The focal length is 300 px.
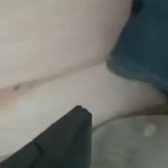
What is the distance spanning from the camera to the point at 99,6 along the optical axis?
0.630 ft

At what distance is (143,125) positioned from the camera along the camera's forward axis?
225 millimetres

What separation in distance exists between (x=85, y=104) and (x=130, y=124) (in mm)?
36

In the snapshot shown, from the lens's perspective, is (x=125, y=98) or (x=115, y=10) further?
(x=125, y=98)

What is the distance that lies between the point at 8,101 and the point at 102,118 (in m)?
0.067

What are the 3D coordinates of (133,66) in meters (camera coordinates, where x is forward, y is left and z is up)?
(0.163, -0.027, 0.010)

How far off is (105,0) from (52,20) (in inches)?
1.44

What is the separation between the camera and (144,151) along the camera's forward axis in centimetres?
23.2

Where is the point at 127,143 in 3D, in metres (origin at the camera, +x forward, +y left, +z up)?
(0.231, -0.033, -0.044)

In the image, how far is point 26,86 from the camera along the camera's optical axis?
0.700ft

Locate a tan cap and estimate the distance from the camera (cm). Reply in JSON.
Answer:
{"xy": [134, 166], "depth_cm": 23.7}

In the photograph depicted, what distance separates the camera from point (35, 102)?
0.715ft

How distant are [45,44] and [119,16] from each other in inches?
2.05

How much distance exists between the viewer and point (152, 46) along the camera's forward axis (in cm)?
15.8

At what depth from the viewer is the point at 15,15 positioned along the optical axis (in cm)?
19.4

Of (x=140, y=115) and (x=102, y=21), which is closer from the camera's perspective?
(x=102, y=21)

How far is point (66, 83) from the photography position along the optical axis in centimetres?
21.2

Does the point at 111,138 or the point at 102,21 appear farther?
the point at 111,138
